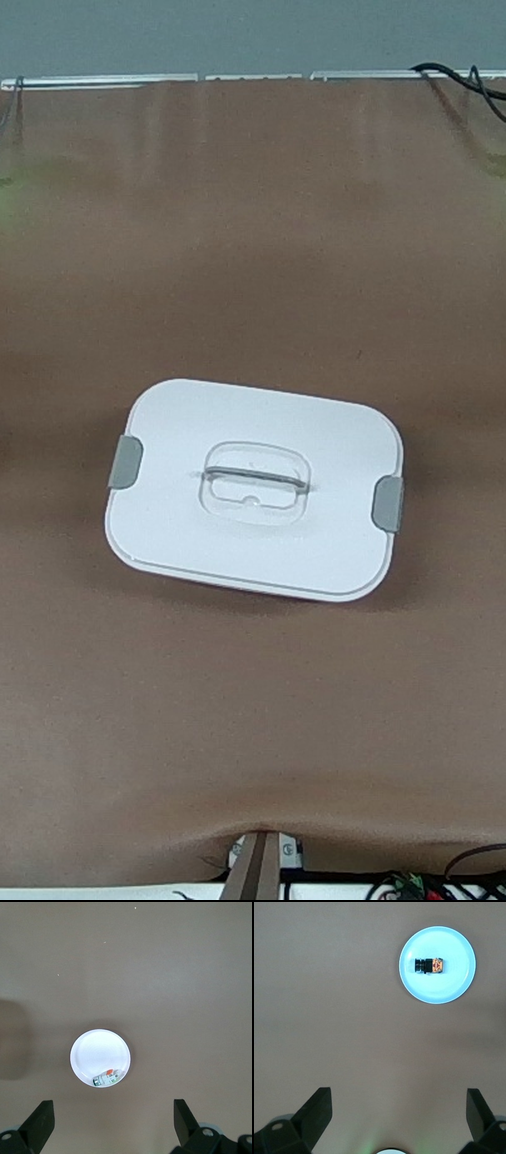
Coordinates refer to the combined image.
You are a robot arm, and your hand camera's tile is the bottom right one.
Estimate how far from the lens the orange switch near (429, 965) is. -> Approximately 0.553 m.
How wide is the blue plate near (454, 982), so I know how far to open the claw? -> About 0.187 m, judging by the image.
